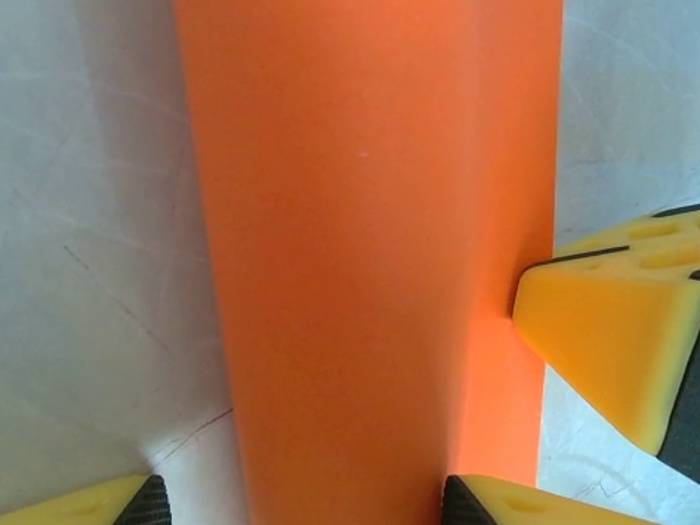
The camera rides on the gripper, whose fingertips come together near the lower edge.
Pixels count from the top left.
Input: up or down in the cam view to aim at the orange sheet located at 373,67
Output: Up.
